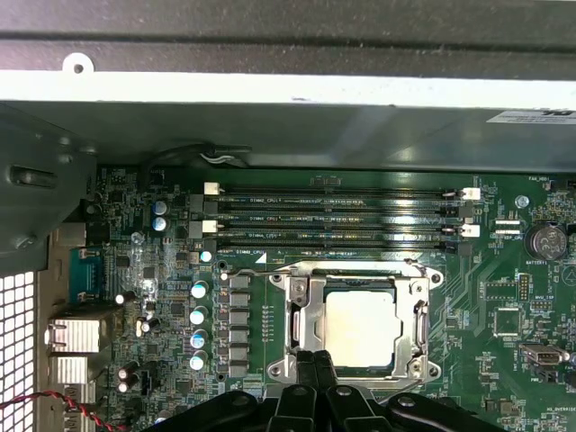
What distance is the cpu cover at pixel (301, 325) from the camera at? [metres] 0.203 metres
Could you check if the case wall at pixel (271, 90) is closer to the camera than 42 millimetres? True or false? false
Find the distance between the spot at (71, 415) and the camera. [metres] 0.193 metres
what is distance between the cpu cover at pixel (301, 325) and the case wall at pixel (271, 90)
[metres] 0.164 metres
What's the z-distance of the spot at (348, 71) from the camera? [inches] 2.4 inches
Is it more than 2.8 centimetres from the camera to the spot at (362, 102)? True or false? true
